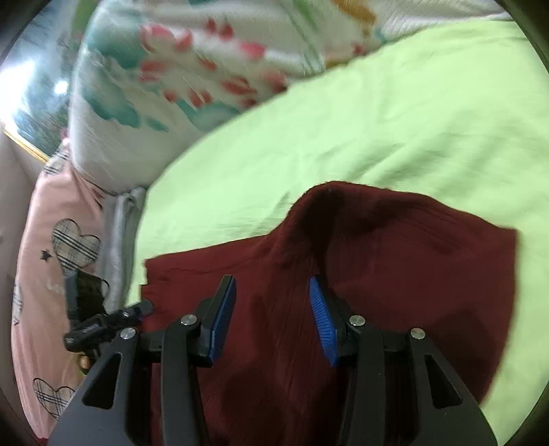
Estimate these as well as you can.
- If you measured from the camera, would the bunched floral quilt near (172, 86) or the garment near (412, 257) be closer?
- The garment
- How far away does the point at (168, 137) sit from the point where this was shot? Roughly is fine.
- 36 cm
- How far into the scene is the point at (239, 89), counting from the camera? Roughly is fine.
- 26 cm
